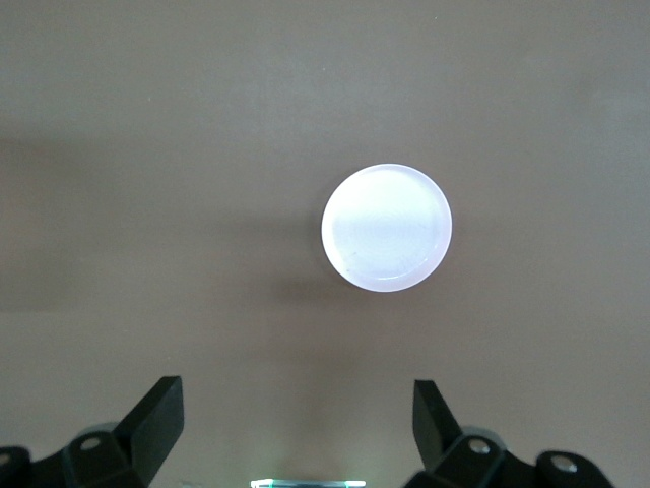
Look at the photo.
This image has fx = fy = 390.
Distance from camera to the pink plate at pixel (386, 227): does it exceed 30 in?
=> No
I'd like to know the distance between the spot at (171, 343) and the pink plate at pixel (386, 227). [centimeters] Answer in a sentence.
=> The vector from the spot at (171, 343) to the pink plate at pixel (386, 227) has a length of 38.0 cm.
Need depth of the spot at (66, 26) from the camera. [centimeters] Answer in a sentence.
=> The distance between the lens and the spot at (66, 26) is 51.6 cm.
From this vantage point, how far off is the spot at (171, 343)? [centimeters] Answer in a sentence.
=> From where the picture was taken, the spot at (171, 343) is about 61.6 cm away.
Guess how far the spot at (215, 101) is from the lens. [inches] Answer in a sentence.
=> The estimated depth of the spot at (215, 101) from the camera is 21.1 in.
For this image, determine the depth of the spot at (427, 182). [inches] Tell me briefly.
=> The spot at (427, 182) sits 21.5 in from the camera.
